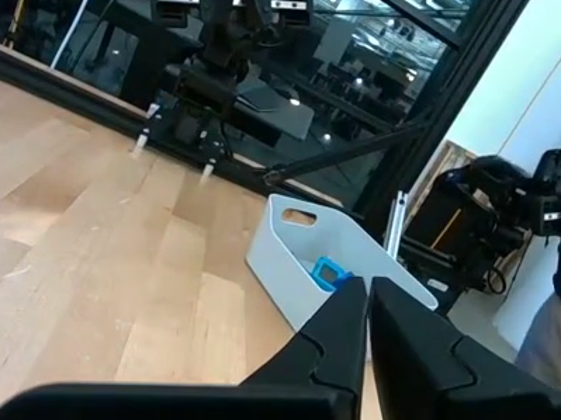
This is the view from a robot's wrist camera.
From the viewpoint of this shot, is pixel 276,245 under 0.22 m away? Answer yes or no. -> No.
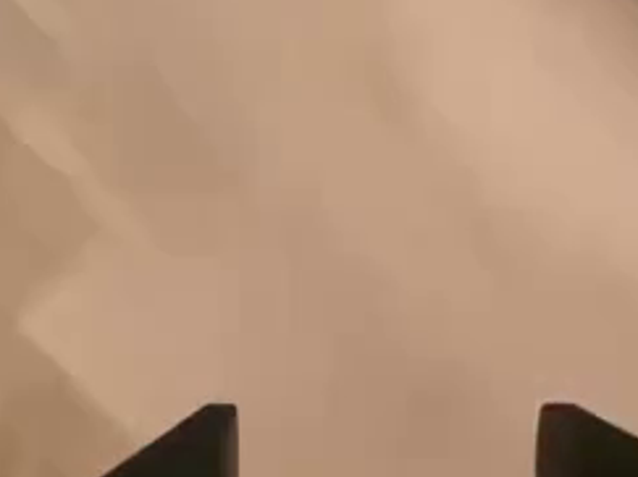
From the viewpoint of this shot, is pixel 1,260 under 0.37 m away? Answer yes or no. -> Yes.
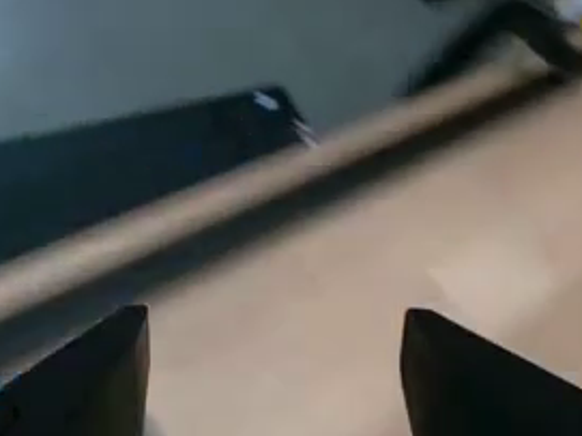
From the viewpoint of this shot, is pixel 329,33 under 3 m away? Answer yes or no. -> Yes.
